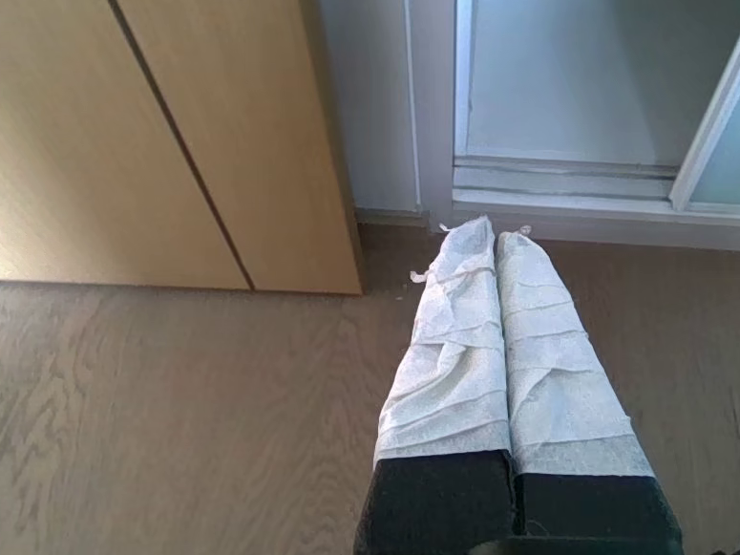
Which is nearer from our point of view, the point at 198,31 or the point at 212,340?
the point at 198,31

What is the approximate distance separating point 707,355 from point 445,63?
1.662 ft

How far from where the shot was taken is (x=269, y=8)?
49.3 centimetres

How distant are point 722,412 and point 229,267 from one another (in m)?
0.655

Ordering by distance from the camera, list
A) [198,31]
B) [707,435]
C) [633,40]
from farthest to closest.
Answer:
1. [633,40]
2. [707,435]
3. [198,31]

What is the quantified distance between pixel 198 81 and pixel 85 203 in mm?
261

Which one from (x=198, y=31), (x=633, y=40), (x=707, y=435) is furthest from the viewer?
(x=633, y=40)

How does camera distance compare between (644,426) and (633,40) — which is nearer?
(644,426)

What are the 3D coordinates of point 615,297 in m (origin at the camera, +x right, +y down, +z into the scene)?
(0.343, 0.028, 0.837)

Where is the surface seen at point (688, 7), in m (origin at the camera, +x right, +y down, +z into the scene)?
(0.572, -0.486, 1.053)

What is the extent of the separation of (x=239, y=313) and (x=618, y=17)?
2.687 ft

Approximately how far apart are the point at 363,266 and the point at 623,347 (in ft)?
1.197

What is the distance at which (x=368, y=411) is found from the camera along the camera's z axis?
777mm

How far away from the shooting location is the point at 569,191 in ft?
2.811

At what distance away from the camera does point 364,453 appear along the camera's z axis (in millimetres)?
745

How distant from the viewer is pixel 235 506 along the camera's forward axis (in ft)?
2.401

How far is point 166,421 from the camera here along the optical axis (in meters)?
0.797

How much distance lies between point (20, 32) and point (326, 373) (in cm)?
48.7

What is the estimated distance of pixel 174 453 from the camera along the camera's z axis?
0.775 m

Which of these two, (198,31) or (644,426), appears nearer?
(198,31)

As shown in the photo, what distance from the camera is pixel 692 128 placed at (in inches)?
35.27

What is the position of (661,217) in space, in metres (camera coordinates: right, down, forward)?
(0.407, -0.084, 0.829)

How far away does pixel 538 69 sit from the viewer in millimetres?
991
